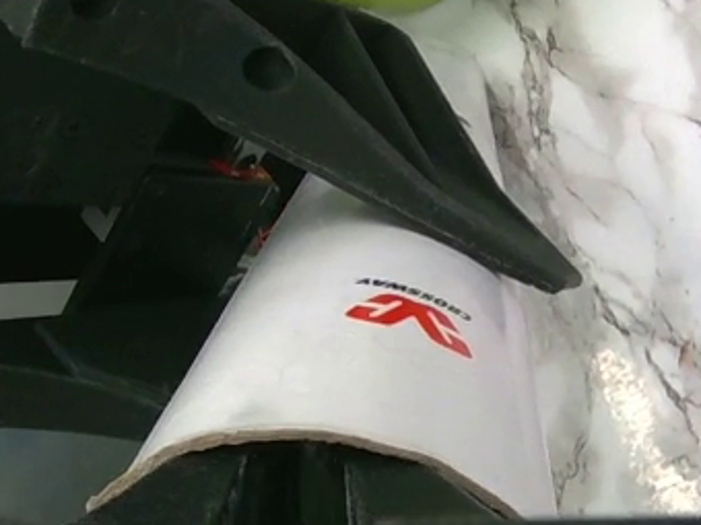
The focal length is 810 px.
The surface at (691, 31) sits 0.403 m from the camera.
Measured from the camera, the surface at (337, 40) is 0.178 m away.
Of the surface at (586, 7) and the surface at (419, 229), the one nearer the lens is the surface at (419, 229).
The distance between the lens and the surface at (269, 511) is 0.100 m.
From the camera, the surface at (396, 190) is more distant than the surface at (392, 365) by 0.044 m.
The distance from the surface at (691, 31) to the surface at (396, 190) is 0.312 m.
